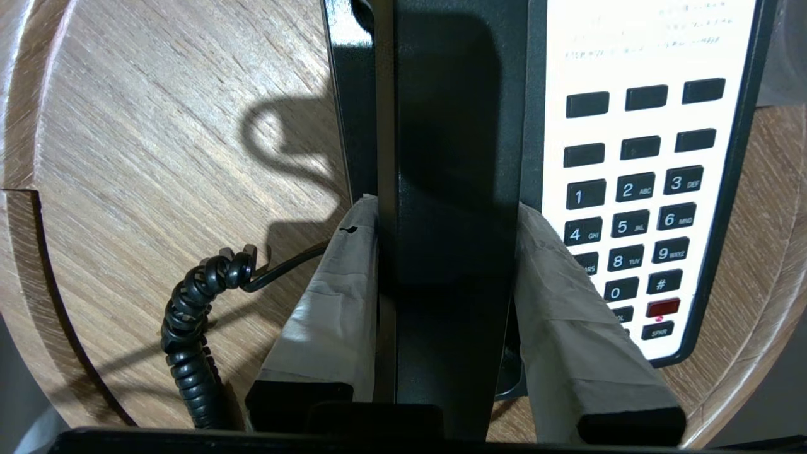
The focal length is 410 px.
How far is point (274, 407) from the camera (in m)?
0.075
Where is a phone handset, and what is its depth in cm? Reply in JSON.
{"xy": [451, 188], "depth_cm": 11.6}
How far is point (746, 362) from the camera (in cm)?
24.5
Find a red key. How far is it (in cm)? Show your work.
Pixel: (664, 308)
Endpoints: (646, 310), (679, 305)
Apparent span = sqrt((679 - 646)^2 + (310 - 305)^2) = 33 px
Real span ≈ 1.5 cm
Distance = focal length * real span / apparent span = 410 * 1.5 / 33 = 18.6 cm
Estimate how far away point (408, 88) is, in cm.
10.7
